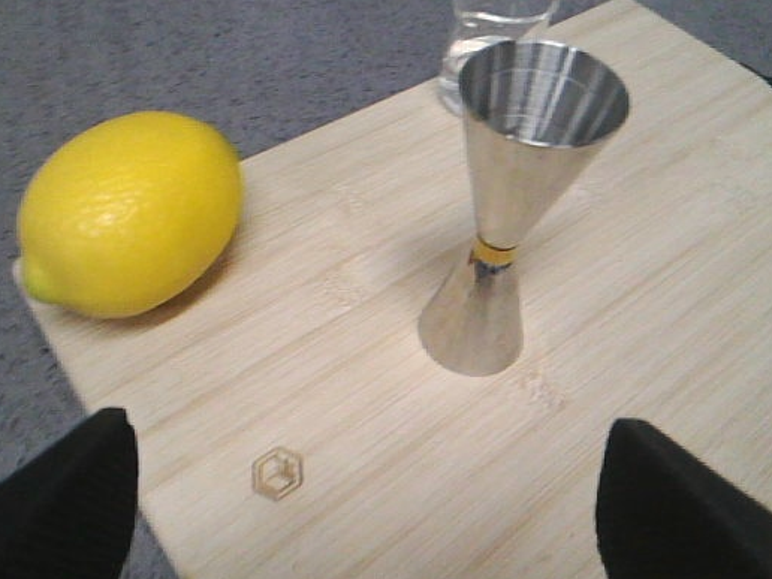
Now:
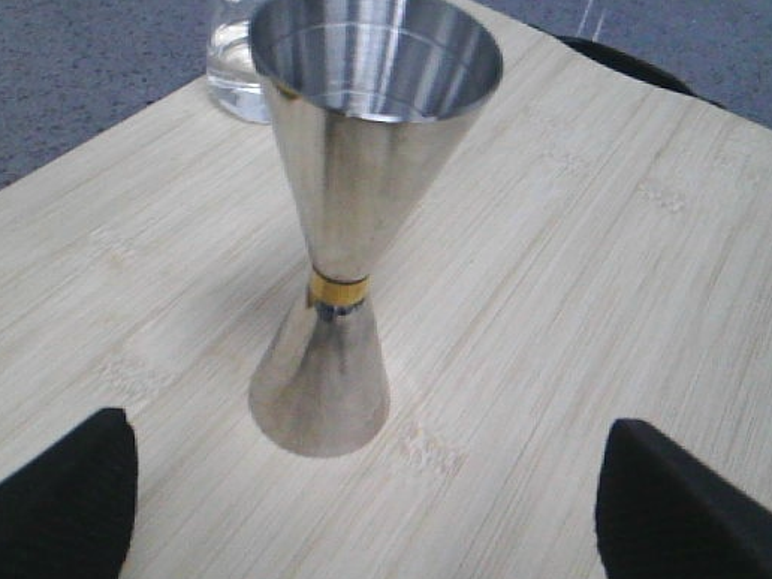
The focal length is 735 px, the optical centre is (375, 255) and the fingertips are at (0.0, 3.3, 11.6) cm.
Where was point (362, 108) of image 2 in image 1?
[529, 128]
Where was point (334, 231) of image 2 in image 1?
[493, 212]
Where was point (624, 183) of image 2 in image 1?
out of view
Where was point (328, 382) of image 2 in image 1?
[474, 320]
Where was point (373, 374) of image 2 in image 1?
[509, 324]
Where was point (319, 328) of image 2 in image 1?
[475, 281]
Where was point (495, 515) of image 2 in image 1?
[581, 447]
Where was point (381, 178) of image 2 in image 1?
[529, 183]
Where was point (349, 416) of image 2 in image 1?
[485, 350]
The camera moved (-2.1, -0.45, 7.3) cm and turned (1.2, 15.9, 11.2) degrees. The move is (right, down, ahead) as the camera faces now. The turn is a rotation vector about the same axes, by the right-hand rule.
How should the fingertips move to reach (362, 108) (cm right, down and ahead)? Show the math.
In image 1: (529, 128)
Lens distortion: small
Corrected for the turn = (529, 128) rotated by (-1.2, -15.9, -11.2) degrees = (298, 138)
Disparity in x = 298 - 362 = -64 px
Pixels from centre = 298 - 375 = -77 px
Depth = (focal length · move right - pixels from centre · move ahead) / disparity = (735 · (-2.1) - (-77) · 7.3) / (-64) = (-1543.5 - (-562.1)) / (-64) = -981.4 / (-64) = 15.3 cm
Right of the camera = (x - centre x) · depth / focal length = (362 - 375) · 15.3 / 735 = -0.3 cm
Down from the camera = (y - centre y) · depth / focal length = (108 - 255) · 15.3 / 735 = -3.1 cm
Offset = (right, down, depth) - fingertips = (-0.3, -3.1, 15.3) - (0.0, 3.3, 11.6) = (-0.3, -6.4, 3.7) cm
If I closed now, would that point be between the fingertips? no
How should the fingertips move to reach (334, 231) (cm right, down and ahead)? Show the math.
In image 1: (493, 212)
Lens distortion: small
Corrected for the turn = (493, 212) rotated by (-1.2, -15.9, -11.2) degrees = (280, 226)
Disparity in x = 280 - 334 = -54 px
Pixels from centre = 280 - 375 = -95 px
Depth = (focal length · move right - pixels from centre · move ahead) / disparity = (735 · (-2.1) - (-95) · 7.3) / (-54) = (-1543.5 - (-693.5)) / (-54) = -850 / (-54) = 15.7 cm
Right of the camera = (x - centre x) · depth / focal length = (334 - 375) · 15.7 / 735 = -0.9 cm
Down from the camera = (y - centre y) · depth / focal length = (231 - 255) · 15.7 / 735 = -0.5 cm
Offset = (right, down, depth) - fingertips = (-0.9, -0.5, 15.7) - (0.0, 3.3, 11.6) = (-0.9, -3.8, 4.1) cm
If I closed now, would that point be between the fingertips? no
